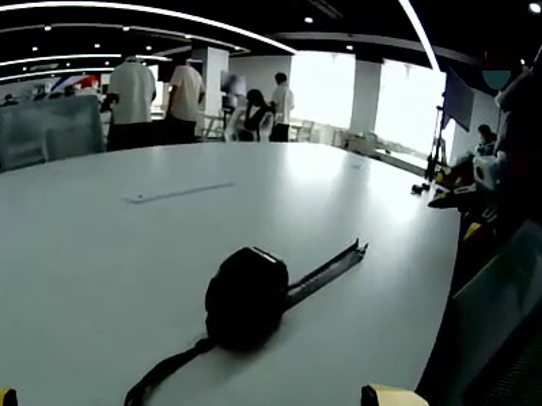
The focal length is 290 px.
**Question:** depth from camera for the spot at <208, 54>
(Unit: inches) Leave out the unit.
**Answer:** 244.8

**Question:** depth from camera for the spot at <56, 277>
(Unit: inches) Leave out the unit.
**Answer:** 11.1

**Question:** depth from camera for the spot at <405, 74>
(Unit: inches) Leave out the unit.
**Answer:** 200.6

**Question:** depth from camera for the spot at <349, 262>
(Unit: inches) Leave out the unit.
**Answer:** 17.5

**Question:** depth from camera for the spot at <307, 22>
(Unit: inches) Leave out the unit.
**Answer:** 198.8

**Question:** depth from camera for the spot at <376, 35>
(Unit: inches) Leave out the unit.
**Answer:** 189.3

